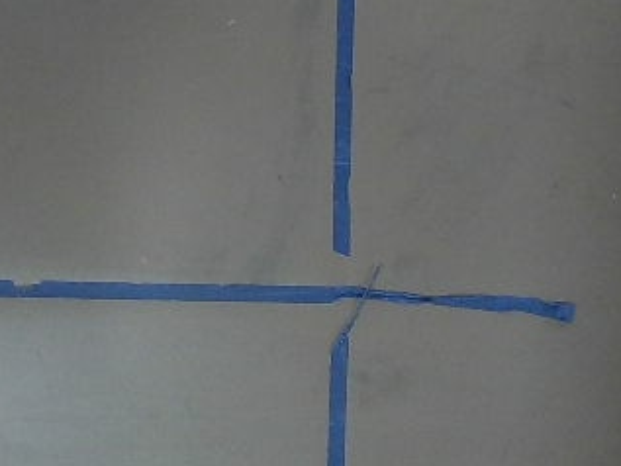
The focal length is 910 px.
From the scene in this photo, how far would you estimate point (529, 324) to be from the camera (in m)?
0.533

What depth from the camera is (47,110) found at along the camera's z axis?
0.523 meters

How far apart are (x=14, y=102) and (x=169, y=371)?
0.180m

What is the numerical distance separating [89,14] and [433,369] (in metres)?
0.287

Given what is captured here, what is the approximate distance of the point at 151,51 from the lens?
1.716ft

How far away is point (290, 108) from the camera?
526mm

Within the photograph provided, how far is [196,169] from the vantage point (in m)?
0.526

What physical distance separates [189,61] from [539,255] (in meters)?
0.233

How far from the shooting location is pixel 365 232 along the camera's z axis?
52.9 centimetres

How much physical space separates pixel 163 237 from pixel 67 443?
131 mm

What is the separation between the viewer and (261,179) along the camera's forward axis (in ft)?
1.729

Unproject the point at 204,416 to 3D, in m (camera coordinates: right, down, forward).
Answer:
(-0.061, 0.106, 0.531)

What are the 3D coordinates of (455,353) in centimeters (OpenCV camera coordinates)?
(8.4, 7.0, 53.3)

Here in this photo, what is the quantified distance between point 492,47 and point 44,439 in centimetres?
34.5

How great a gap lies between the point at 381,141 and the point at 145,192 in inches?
5.49

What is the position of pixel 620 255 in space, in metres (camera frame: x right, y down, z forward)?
(0.180, 0.013, 0.533)

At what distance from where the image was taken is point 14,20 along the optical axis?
0.521m

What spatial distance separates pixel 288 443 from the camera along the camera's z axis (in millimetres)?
533
